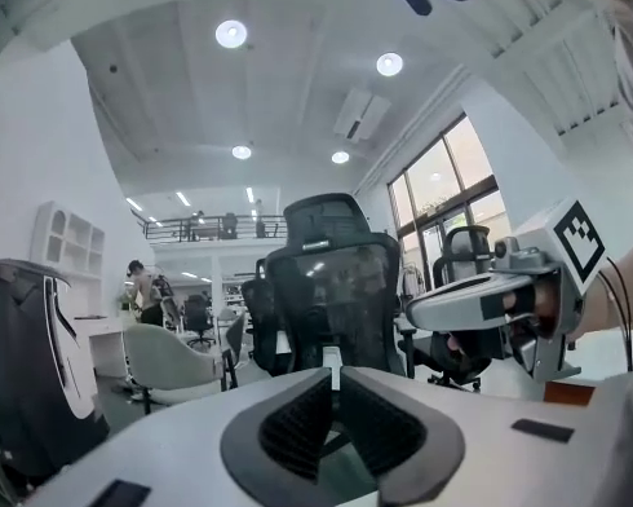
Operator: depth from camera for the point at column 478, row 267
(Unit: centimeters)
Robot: 80.3 cm
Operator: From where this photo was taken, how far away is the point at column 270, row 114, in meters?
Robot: 4.299 m
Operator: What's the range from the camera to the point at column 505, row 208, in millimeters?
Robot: 2353 mm
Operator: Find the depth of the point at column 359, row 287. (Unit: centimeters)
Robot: 65.1 cm
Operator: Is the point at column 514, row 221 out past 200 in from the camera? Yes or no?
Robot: no
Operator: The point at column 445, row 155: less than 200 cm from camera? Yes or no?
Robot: no
